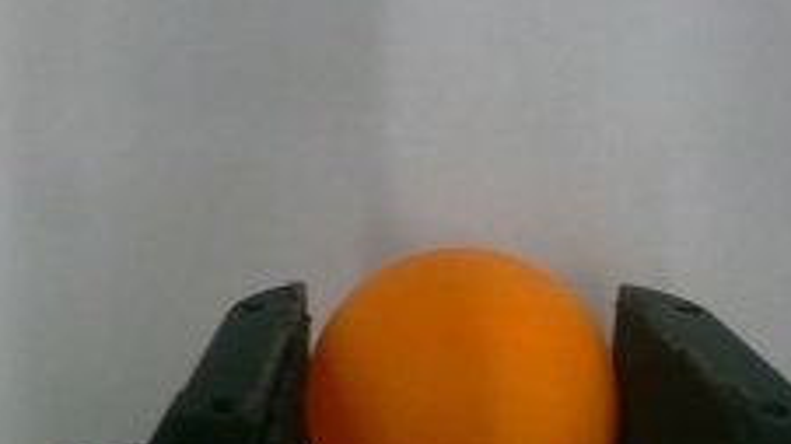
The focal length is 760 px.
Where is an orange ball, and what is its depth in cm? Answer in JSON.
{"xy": [460, 403], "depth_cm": 7.8}
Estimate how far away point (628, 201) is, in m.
0.12
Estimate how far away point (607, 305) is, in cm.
11.9
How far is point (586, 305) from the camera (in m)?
0.12
